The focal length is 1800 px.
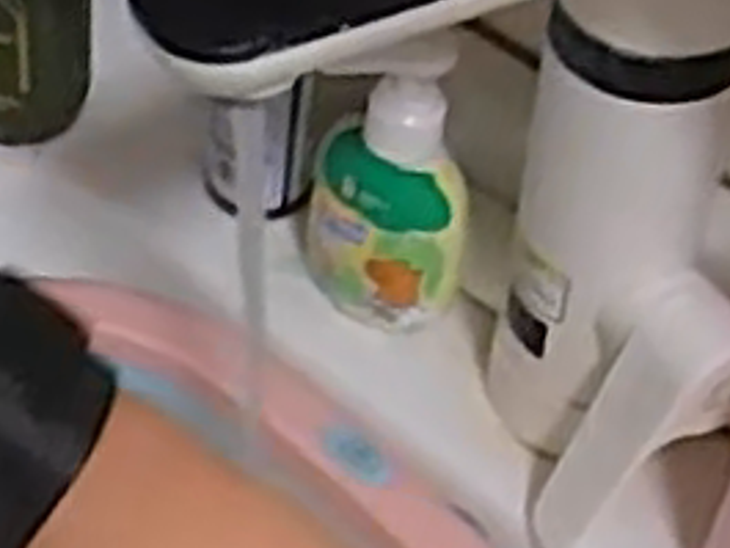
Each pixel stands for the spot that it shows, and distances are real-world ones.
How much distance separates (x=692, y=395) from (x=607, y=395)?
0.03 metres

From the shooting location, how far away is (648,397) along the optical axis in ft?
1.94

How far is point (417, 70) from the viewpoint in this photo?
611mm

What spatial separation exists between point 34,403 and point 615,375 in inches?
13.87

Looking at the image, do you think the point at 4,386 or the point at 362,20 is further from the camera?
the point at 362,20

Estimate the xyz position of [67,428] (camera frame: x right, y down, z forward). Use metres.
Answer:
(-0.046, 0.024, 0.277)

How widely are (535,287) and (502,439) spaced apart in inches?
3.74

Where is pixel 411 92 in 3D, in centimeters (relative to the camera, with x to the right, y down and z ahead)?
(1.6, -6.2, 61.6)

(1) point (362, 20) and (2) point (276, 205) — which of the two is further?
(2) point (276, 205)

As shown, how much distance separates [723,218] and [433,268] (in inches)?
4.07

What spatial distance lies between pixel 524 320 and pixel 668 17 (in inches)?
5.50

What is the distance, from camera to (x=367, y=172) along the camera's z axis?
2.093 feet

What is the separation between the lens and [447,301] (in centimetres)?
69.4

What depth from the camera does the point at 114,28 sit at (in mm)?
772

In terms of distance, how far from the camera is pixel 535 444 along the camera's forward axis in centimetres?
65.6

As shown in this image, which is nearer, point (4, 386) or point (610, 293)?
point (4, 386)

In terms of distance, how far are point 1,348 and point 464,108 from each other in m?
0.45

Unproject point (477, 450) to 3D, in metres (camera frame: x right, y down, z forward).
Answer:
(0.043, 0.067, 0.686)

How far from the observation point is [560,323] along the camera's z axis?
0.62m

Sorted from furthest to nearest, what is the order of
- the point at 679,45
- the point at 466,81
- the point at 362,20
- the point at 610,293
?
the point at 466,81
the point at 610,293
the point at 679,45
the point at 362,20

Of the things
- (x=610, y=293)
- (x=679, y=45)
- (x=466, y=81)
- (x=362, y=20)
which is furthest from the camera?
(x=466, y=81)

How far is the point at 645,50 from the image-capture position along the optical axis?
1.742 ft

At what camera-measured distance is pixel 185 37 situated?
438 mm
